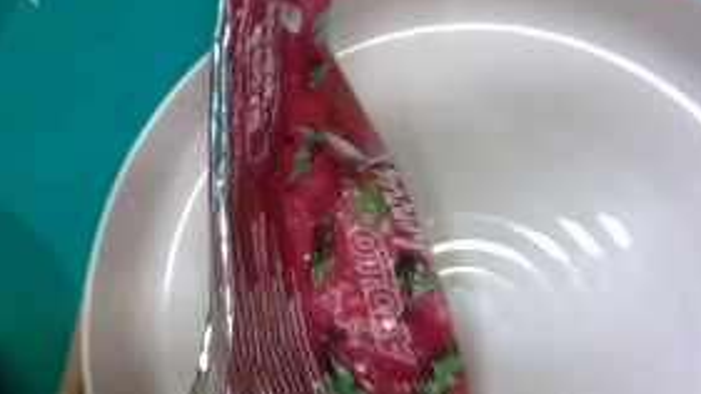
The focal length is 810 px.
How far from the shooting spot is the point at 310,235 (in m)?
0.191

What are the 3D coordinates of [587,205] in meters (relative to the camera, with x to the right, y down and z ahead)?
(0.056, 0.002, 0.213)

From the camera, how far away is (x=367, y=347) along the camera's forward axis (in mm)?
196

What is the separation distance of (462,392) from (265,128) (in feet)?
0.264

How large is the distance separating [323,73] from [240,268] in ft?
0.158

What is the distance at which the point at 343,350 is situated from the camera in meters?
0.195

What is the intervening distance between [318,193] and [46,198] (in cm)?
8.3

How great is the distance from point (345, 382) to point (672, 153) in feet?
0.312

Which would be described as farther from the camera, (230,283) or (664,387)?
(664,387)

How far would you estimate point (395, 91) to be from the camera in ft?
0.700

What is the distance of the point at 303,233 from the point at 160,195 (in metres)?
0.041

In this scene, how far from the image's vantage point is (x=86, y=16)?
0.728 ft

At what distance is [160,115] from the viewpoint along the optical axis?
198mm

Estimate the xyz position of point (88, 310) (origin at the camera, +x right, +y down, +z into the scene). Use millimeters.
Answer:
(-65, 28, 194)

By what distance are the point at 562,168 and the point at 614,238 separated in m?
0.021

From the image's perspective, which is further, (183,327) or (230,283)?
(183,327)

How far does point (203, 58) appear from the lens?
0.657ft

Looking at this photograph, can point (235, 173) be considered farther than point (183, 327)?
No

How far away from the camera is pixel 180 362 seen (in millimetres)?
209

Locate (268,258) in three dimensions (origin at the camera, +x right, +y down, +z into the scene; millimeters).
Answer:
(-20, 14, 189)

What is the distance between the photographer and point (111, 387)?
7.76 inches
